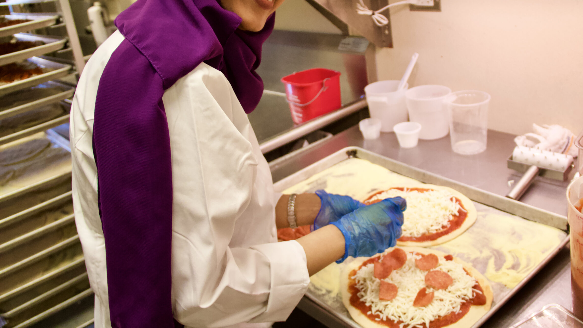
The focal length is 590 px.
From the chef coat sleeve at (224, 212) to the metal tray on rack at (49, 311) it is 94.8 centimeters.
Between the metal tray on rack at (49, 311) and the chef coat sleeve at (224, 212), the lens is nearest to the chef coat sleeve.
